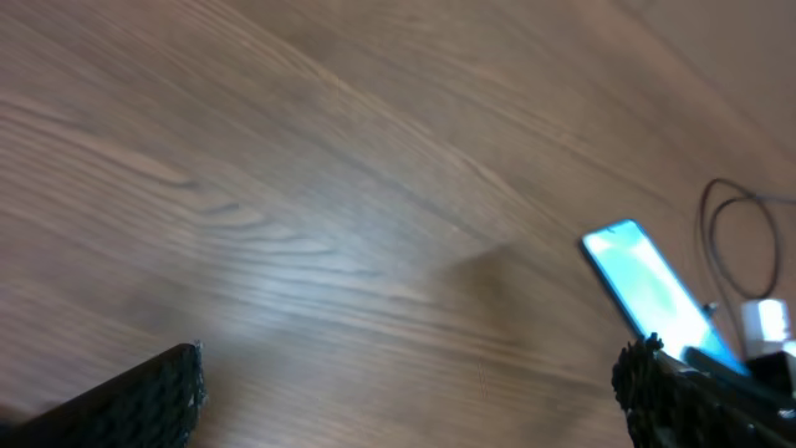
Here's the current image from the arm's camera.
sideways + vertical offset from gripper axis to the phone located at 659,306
The sideways and vertical offset from the gripper's axis to the phone located at 659,306 is 0.195 m to the right and 0.114 m down.
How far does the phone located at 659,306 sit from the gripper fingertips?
The fingertips are 0.283 m from the phone located at 659,306.
